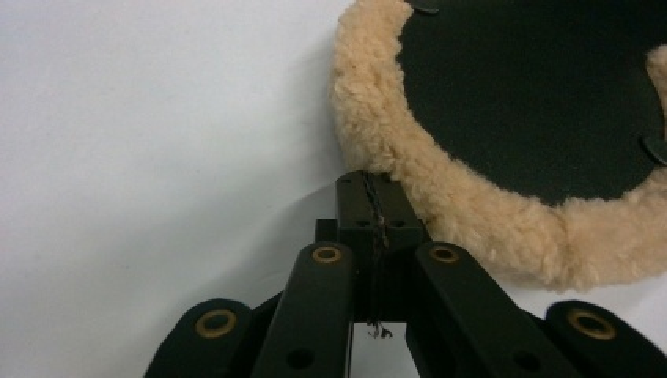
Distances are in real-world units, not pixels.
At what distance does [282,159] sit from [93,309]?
0.231ft

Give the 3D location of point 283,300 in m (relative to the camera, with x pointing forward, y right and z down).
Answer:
(0.060, -0.009, 0.020)

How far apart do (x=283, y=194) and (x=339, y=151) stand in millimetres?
23

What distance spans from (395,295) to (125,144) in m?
0.10

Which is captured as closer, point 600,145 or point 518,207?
point 518,207

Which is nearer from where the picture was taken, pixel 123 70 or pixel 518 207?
pixel 518 207

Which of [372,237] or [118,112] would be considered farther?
[118,112]

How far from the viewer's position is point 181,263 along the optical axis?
0.10m

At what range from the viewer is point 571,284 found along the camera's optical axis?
9.6 centimetres

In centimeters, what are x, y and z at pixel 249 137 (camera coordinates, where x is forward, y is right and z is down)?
(12.1, -3.0, -1.8)

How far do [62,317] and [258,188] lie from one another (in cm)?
6.5

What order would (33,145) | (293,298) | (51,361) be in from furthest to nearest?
(33,145), (51,361), (293,298)

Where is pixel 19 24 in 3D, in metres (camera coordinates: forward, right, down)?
(0.132, -0.122, -0.064)

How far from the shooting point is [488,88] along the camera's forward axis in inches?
5.24

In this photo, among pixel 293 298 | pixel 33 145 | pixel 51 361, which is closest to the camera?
pixel 293 298

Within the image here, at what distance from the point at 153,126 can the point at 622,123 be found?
0.580 feet

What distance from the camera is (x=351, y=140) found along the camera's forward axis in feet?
0.35

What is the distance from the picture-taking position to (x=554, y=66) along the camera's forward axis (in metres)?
0.14

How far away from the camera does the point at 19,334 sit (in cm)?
9.2

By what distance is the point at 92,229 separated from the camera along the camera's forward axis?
104mm

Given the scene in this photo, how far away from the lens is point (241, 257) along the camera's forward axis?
0.10 meters

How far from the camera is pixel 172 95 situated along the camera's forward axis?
4.94 inches
